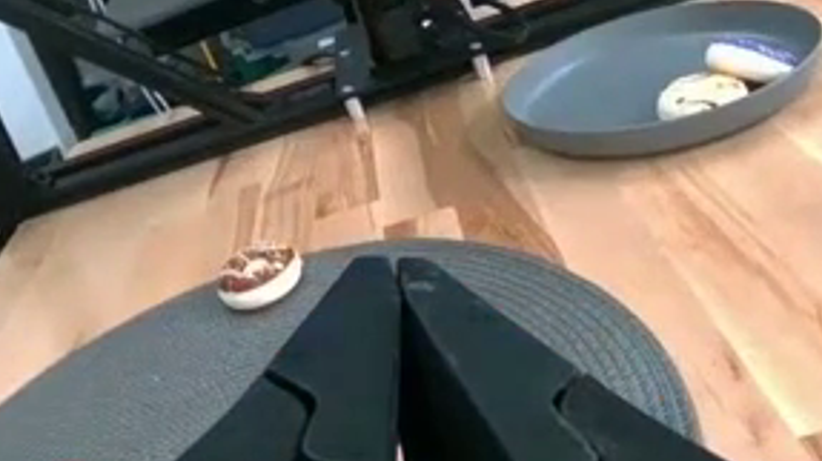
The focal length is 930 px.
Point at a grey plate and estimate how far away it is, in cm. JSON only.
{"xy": [579, 98], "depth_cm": 61.0}
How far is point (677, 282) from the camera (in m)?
0.40
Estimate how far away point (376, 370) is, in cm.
7.5
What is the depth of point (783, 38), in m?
0.57
